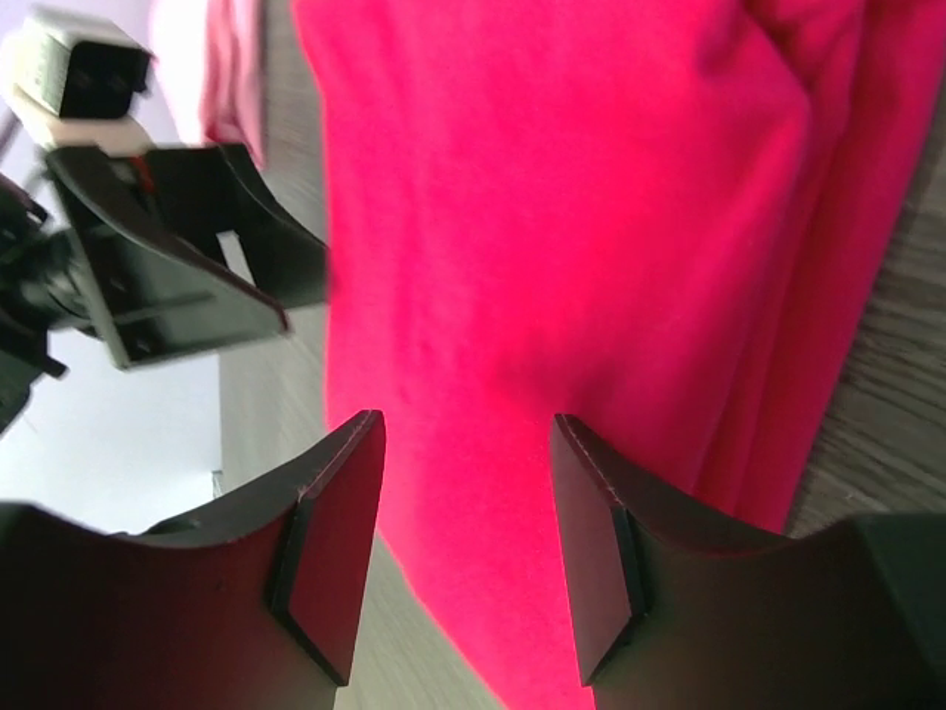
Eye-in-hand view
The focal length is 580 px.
Prompt: Which side would I find the red cloth at (612,213) on relative to my fingers, left or right? Format: JSON
Response: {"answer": "right"}

